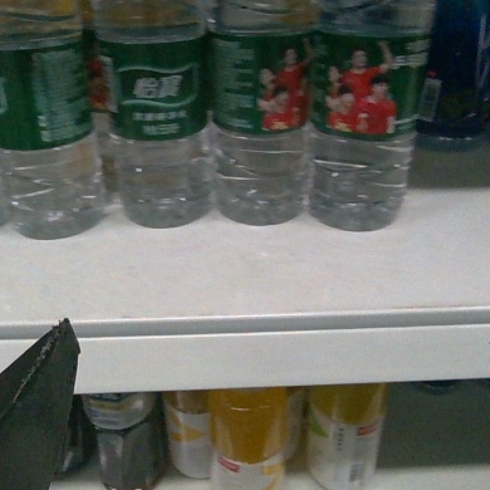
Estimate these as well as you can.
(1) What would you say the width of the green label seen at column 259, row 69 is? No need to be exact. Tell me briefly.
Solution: The green label seen at column 259, row 69 is approximately 5cm in width.
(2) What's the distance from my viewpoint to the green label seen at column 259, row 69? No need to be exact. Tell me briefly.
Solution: From the lens, the green label seen at column 259, row 69 is about 28cm away.
